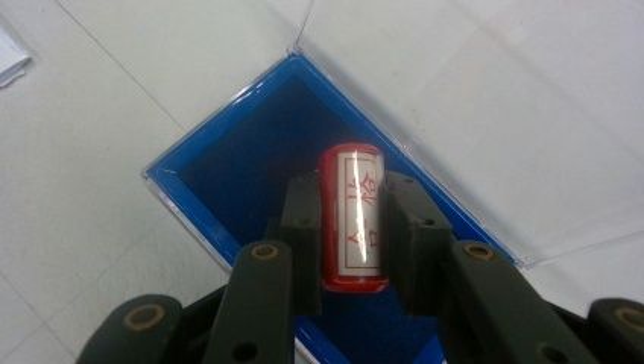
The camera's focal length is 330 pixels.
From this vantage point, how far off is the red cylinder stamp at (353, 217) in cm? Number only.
9.0
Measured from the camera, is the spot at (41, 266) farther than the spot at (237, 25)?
nope
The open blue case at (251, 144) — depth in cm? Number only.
13.7
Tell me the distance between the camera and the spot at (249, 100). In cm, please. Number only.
14.0
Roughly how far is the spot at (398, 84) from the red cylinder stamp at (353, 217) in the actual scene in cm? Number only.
10.1
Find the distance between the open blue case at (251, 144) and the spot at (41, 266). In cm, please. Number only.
9.9
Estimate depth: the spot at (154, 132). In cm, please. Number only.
15.0
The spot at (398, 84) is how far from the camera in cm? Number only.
16.6
